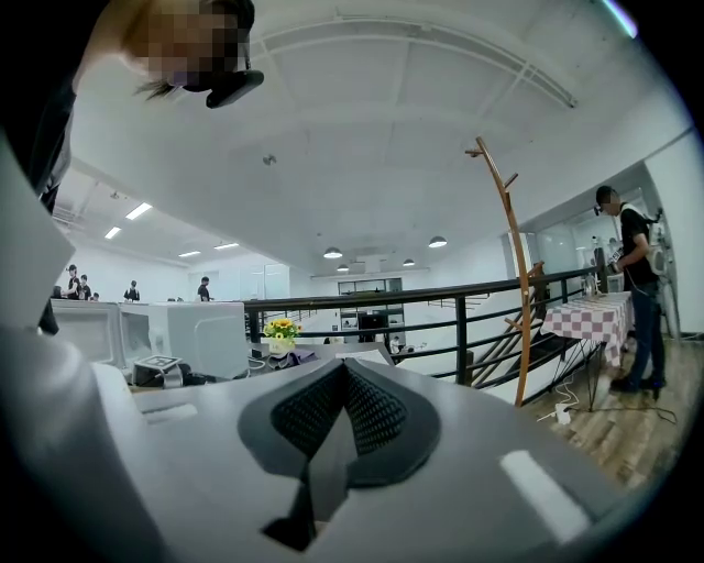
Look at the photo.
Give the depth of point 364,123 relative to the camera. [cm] Approx. 204.8 cm.
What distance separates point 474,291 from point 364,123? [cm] Approx. 279.7 cm.
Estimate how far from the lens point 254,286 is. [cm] Approx. 484.3 cm.
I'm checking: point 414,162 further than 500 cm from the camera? Nope.
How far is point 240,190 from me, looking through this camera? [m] Approx. 2.552 m.
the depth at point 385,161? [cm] Approx. 281.1 cm.
